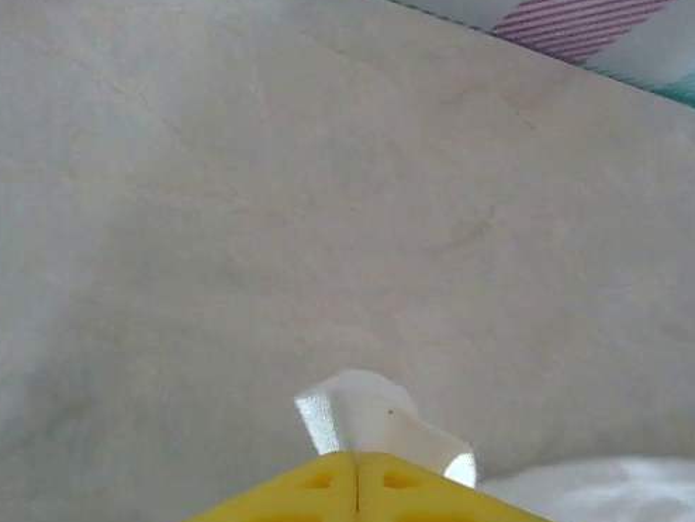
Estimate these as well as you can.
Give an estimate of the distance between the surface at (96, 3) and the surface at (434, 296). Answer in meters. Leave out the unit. 0.220
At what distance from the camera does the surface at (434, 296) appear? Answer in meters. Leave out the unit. 0.304
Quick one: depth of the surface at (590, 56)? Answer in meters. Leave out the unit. 0.402
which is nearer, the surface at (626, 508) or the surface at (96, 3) surface at (96, 3)
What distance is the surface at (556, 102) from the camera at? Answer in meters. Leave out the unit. 0.375
